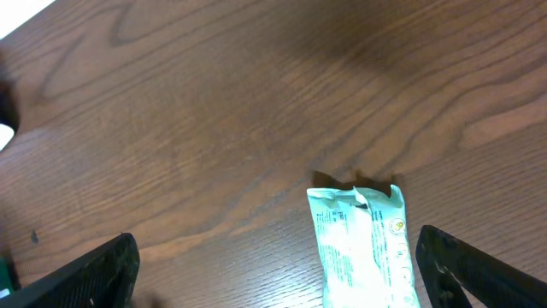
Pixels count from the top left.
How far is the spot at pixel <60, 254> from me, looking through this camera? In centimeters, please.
33.3 cm.

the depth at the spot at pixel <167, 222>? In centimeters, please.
29.5 cm.

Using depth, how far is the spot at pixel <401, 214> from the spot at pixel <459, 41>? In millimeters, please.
151 mm.

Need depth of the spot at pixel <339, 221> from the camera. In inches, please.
8.9 in.

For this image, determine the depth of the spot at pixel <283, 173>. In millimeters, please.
263 mm.

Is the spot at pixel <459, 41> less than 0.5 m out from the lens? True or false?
True.

